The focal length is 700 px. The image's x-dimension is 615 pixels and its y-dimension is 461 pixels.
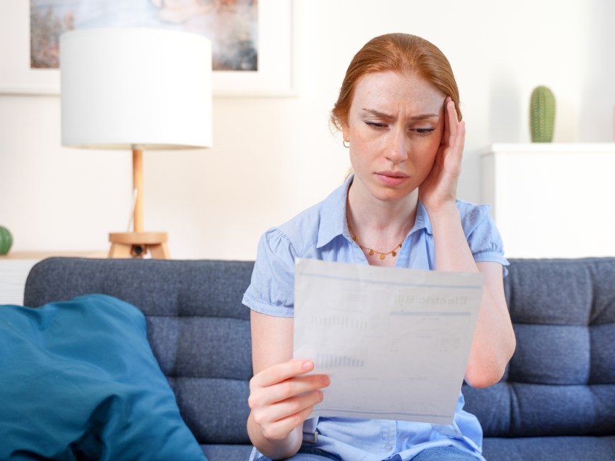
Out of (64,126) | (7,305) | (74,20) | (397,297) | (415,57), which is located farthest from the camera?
(74,20)

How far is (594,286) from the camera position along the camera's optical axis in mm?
1840

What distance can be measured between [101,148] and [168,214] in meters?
0.61

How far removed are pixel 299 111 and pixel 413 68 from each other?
6.09 feet

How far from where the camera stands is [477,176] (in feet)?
10.1

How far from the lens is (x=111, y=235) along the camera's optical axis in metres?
2.47

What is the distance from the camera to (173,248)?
3.11 meters

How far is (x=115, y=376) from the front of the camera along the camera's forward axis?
1.58 meters

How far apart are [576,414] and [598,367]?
0.45 ft

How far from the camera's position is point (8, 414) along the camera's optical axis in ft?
4.69

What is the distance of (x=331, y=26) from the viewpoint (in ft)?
9.99

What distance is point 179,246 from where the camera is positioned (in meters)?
3.12

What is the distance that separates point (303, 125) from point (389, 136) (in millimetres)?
1869

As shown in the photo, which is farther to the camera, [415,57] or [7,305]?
[7,305]

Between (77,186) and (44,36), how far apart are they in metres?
0.66

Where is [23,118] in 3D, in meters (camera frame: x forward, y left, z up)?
(3.08, 1.24, 0.49)

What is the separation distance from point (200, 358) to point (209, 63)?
1.14 meters

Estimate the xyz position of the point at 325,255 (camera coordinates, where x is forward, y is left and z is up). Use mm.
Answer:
(1361, -34, -49)

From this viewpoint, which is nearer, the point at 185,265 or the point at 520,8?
the point at 185,265

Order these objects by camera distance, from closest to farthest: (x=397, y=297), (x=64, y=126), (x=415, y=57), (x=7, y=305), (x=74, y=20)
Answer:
1. (x=397, y=297)
2. (x=415, y=57)
3. (x=7, y=305)
4. (x=64, y=126)
5. (x=74, y=20)

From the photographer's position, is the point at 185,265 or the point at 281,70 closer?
the point at 185,265

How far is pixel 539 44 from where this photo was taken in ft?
10.0

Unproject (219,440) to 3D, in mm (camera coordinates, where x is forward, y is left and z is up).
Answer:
(1759, 220, -529)
